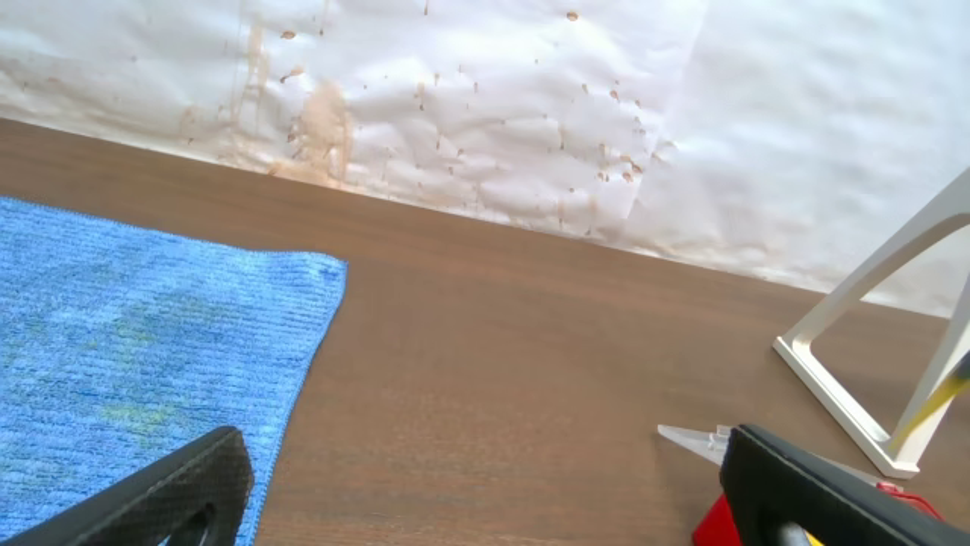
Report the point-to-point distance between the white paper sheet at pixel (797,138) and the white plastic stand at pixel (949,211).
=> About 23.9 cm, straight-line.
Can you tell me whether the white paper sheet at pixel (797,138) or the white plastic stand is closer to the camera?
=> The white plastic stand, by the look of it.
